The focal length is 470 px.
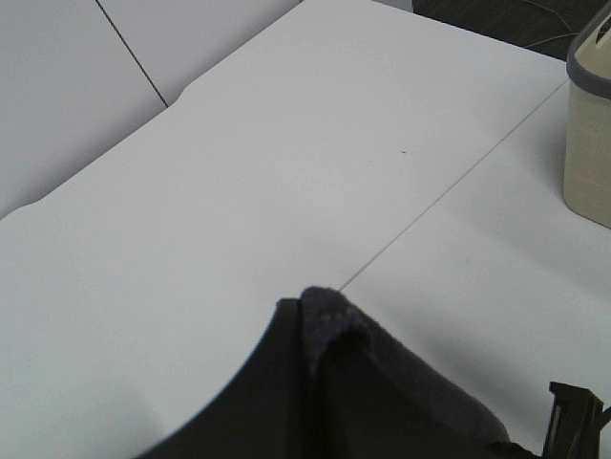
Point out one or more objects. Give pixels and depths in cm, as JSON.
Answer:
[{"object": "towel", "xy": [382, 403], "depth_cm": 7.3}]

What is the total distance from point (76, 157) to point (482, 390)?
799mm

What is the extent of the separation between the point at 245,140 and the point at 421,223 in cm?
35.1

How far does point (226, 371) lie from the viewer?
56.6cm

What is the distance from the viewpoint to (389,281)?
572 millimetres

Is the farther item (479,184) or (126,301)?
(126,301)

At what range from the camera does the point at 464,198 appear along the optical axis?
61.2cm

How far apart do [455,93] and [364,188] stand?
21.8 centimetres

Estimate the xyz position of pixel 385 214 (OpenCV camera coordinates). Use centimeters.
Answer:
(11.0, 0.8, 63.3)

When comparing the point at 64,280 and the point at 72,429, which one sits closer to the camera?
the point at 72,429

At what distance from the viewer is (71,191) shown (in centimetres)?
86.8

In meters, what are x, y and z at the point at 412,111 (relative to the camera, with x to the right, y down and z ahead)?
(0.170, -0.151, 0.733)

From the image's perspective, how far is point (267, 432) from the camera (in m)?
0.06

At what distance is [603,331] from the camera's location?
0.47 m

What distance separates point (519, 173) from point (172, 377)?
50.7 cm

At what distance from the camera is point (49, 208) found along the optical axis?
856 mm

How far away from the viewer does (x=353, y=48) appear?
872 millimetres

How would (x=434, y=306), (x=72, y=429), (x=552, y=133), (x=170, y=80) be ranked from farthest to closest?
(x=170, y=80) → (x=552, y=133) → (x=72, y=429) → (x=434, y=306)
